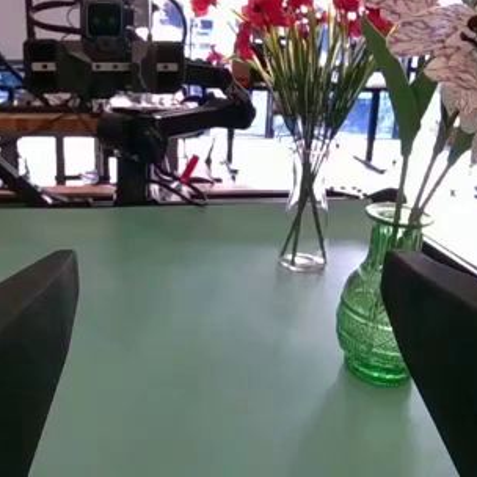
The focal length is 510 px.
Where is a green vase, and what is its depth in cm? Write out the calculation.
Location: (374, 360)
Edges: (368, 381), (391, 204)
Apparent size = √((391 - 368)² + (381 - 204)²) = 178 px
Real size ≈ 13.7 cm
Depth = focal length × real size / apparent size = 510 × 13.7 / 178 = 39.3 cm
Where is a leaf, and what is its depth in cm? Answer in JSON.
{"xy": [402, 94], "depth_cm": 32.6}
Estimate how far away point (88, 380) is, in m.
0.387
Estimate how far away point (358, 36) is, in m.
0.521
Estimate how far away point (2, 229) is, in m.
0.681
